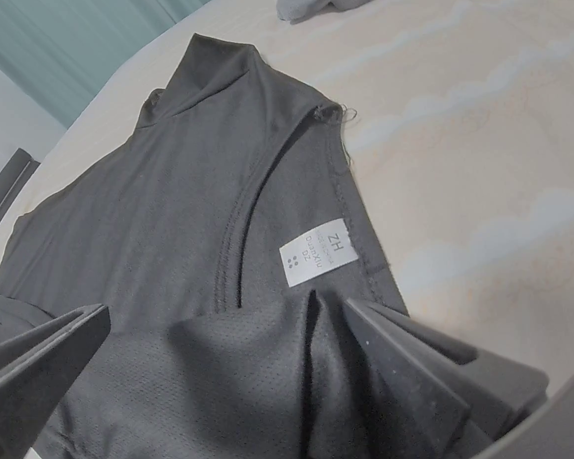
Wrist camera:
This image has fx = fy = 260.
Q: Could you tell me how far apart point x=226, y=202 and point x=141, y=126 really are (cm)?
A: roughly 21.3 centimetres
Q: Could you tell me how far apart point x=315, y=247 and point x=377, y=167 really are (cm)?
A: roughly 5.1 centimetres
Q: Could you tell me how far apart point x=149, y=26 and point x=75, y=62 really are (cm)?
A: roughly 74.6 centimetres
Q: Work out how far point x=226, y=202 is from the camera's viewpoint. I need it in cm.
A: roughly 14.7 centimetres
Q: What's the camera depth reading for point x=315, y=247 (cm)?
A: roughly 11.1 centimetres
